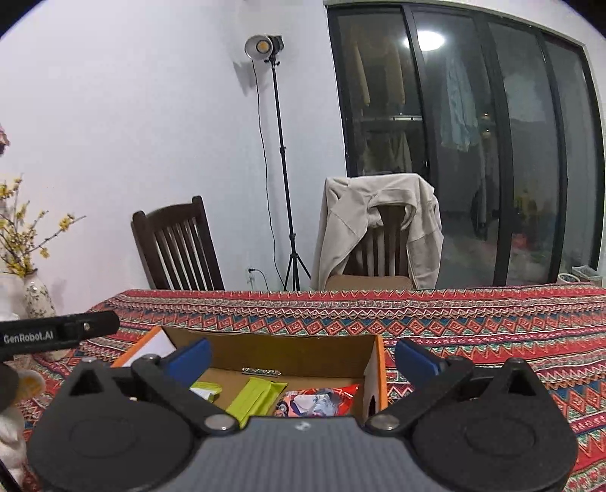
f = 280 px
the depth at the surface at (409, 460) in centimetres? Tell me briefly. Close to 4.3 cm.
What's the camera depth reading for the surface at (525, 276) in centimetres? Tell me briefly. About 176.5 cm.
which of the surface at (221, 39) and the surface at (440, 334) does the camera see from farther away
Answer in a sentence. It would be the surface at (221, 39).
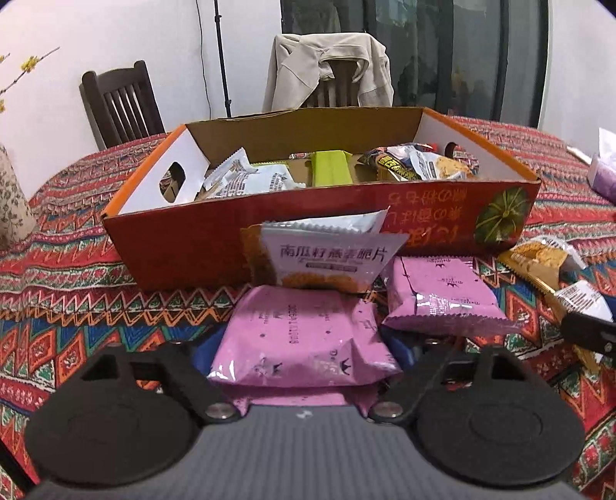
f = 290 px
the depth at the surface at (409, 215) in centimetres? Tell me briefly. Close to 17.4 cm.
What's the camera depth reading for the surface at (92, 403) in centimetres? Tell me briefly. About 4.9 cm.
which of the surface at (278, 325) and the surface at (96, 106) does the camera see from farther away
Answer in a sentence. It would be the surface at (96, 106).
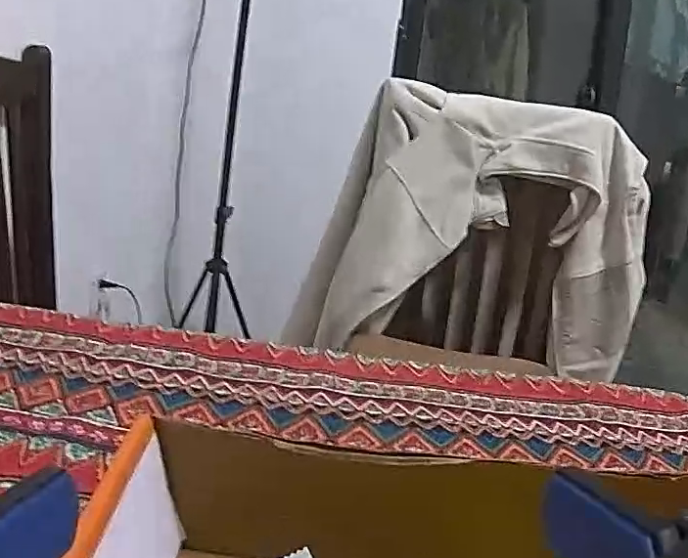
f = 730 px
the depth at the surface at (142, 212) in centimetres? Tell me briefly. Close to 159.2 cm.
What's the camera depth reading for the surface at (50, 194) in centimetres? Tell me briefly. About 103.4 cm.
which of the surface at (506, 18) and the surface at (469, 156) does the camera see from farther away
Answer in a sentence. It would be the surface at (506, 18).
